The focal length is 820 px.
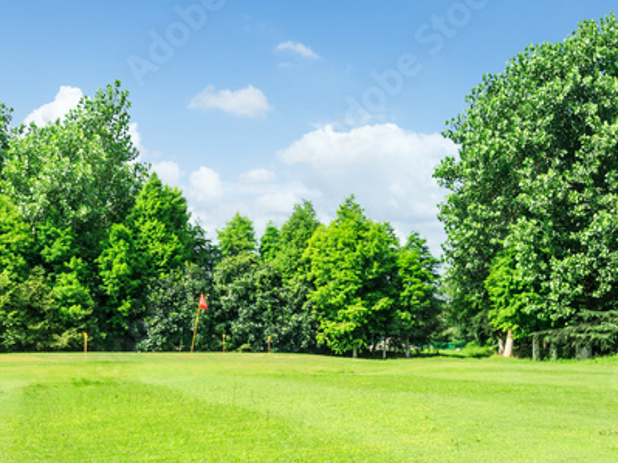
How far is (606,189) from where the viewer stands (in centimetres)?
4242

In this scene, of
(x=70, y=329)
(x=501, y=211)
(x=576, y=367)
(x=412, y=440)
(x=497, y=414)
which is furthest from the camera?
(x=70, y=329)

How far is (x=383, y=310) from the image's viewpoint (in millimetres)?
64270

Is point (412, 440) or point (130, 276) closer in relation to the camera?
point (412, 440)

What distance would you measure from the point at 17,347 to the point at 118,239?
485 inches

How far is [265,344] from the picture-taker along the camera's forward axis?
6074cm

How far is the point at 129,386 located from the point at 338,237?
43.4 meters

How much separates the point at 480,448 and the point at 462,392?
8461 millimetres

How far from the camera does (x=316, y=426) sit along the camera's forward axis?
41.2ft

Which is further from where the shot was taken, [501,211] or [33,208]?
[33,208]

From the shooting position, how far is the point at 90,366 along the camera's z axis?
30245mm

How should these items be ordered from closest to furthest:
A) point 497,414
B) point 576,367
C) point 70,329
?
point 497,414 < point 576,367 < point 70,329

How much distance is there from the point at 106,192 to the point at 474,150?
29.9 m

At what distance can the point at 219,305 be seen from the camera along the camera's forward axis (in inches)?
2365

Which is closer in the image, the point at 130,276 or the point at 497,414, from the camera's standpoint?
the point at 497,414

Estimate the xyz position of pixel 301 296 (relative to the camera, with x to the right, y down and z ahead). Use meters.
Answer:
(-0.62, 5.20, 63.92)

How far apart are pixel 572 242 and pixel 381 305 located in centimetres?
2249

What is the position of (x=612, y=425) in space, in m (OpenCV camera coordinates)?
(4.82, 3.09, 12.78)

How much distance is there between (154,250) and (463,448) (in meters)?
53.1

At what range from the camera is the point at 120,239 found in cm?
6018

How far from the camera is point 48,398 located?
1764cm

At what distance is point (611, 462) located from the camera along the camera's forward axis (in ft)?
30.5

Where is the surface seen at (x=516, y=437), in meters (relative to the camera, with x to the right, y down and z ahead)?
(2.92, 2.91, 11.31)
